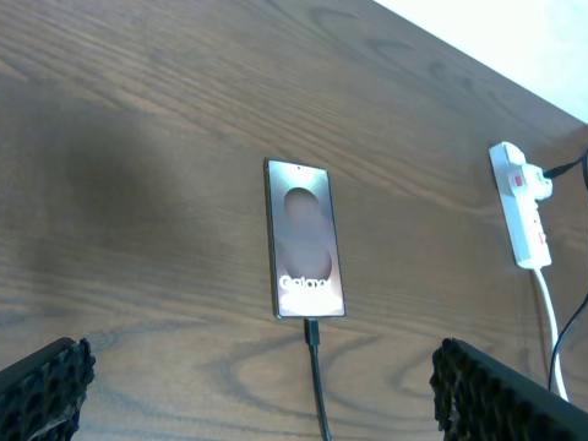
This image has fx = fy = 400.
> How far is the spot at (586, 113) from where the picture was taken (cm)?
94.7 centimetres
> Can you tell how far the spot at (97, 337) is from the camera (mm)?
276 millimetres
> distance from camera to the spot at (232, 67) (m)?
0.432 metres
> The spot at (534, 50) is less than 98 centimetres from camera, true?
yep
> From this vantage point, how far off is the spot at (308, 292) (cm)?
38.2 centimetres
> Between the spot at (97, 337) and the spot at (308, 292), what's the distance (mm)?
189 millimetres
